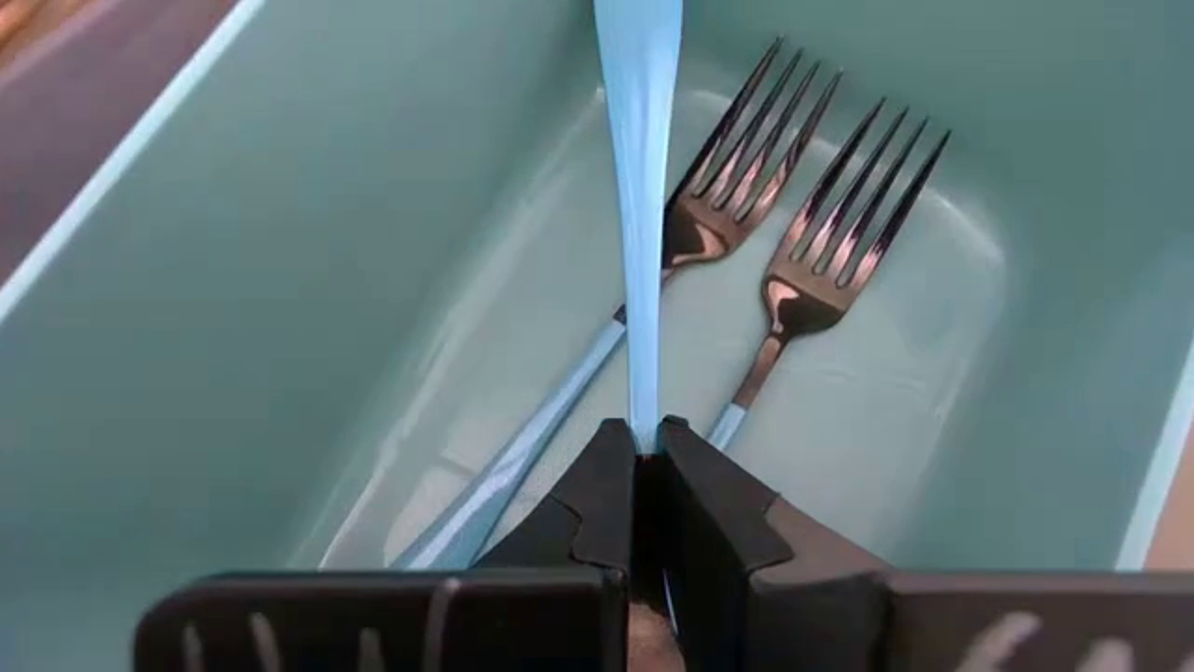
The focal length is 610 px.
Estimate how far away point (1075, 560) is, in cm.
8.8
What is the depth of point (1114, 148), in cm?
11.4
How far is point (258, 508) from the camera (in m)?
0.124
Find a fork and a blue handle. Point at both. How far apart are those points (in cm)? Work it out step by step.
Fork: at (814, 277), depth ≈ 14.5 cm
Blue handle: at (444, 549), depth ≈ 13.8 cm
Offset in the image plane ≈ 10.7 cm
Depth offset = 14.5 - 13.8 = 0.7 cm
Straight-line distance = √(offset in the image plane² + depth offset²) = √(10.7² + 0.7²) = 10.7 cm
